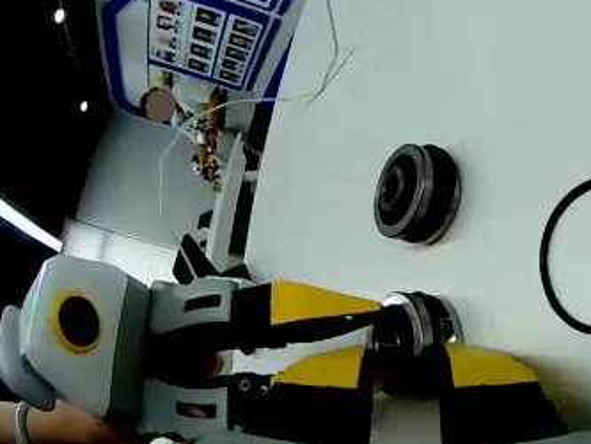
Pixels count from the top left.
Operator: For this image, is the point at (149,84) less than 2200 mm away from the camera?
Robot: No
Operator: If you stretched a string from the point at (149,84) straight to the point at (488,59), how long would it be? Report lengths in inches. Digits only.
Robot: 166.4
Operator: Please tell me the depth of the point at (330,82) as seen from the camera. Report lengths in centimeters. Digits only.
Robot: 39.0
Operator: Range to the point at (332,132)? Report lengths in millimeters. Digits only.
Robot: 336
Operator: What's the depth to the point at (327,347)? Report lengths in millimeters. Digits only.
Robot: 247
